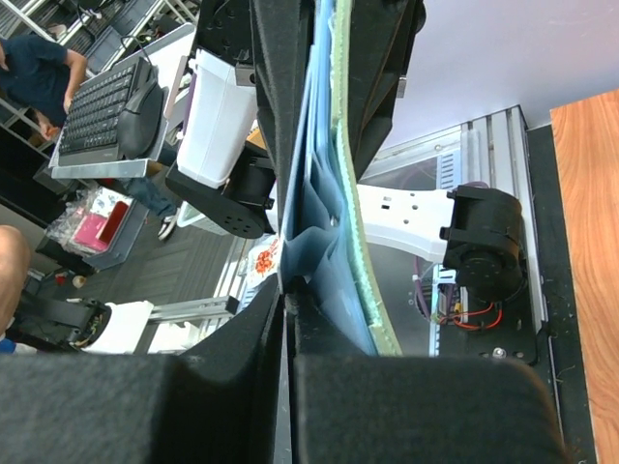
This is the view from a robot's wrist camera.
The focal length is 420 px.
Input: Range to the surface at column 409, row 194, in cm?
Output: That's 43.0 cm.
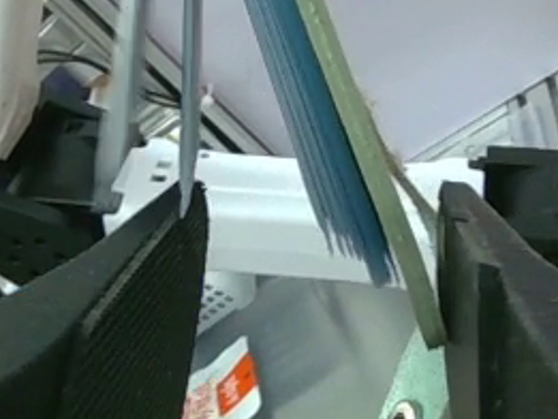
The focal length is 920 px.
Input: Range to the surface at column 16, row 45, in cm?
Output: That's 42.7 cm.
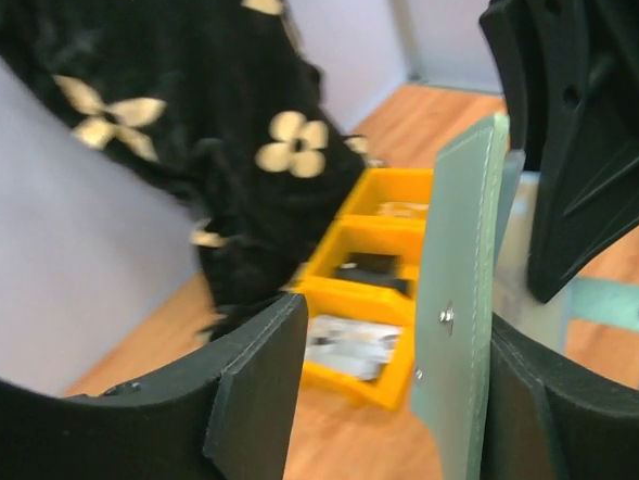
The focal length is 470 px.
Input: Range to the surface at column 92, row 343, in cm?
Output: That's 81.4 cm.
